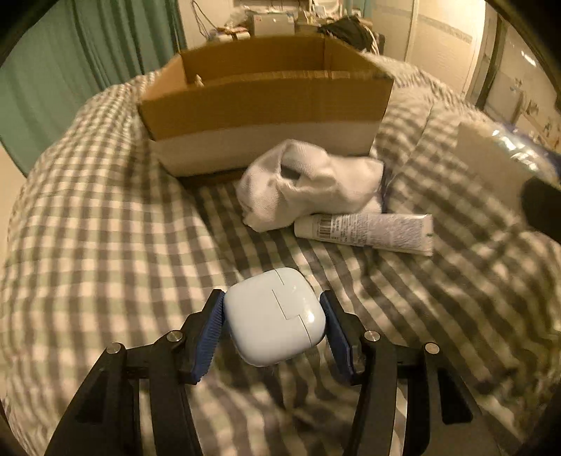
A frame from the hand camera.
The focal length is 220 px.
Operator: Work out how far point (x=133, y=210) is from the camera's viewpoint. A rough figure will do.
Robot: About 150 millimeters.
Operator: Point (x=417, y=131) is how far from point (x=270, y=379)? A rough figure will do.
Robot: About 271 millimeters.
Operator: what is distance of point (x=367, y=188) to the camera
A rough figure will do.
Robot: About 163 millimeters.
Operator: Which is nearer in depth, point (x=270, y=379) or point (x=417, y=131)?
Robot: Point (x=270, y=379).
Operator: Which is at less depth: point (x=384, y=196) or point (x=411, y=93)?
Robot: Point (x=384, y=196).
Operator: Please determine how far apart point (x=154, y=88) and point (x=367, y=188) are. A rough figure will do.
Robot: About 215 millimeters.
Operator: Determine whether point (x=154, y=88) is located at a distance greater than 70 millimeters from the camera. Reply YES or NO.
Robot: YES.
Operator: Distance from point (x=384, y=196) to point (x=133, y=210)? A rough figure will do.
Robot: About 219 millimeters.
